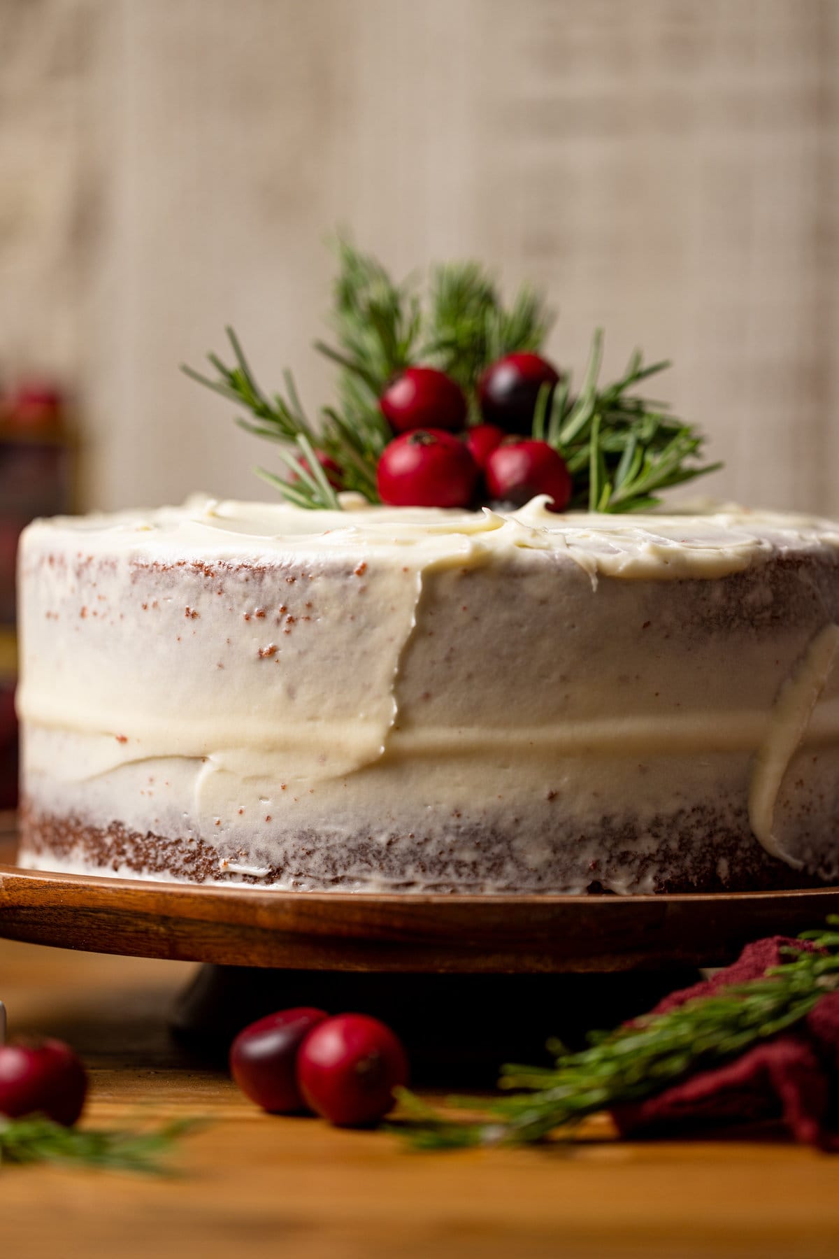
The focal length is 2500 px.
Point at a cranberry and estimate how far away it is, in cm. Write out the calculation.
Pixel: (351, 1069)
Opposite edges: (340, 1126), (363, 1015)
Size in pixels = √((363 − 340)² + (1126 − 1015)²) = 113 px
True size ≈ 1.9 cm
Depth = focal length × true size ÷ size in pixels = 2500 × 1.9 ÷ 113 = 42.0 cm
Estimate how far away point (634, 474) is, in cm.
49.8
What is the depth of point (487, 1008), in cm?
47.8
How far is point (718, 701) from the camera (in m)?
0.460
